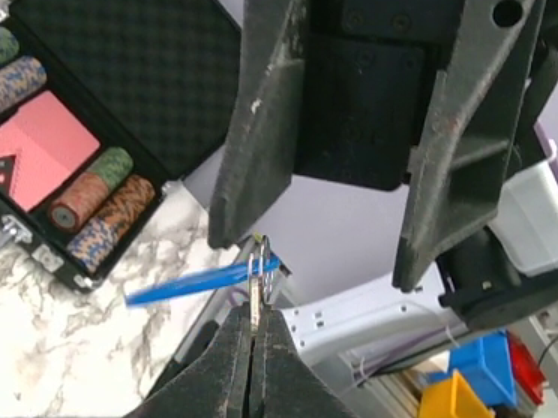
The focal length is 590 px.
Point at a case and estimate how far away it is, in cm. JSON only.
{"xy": [134, 42], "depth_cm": 73.3}
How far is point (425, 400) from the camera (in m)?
1.108
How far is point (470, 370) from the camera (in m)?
1.133
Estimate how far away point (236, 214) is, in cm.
14.8
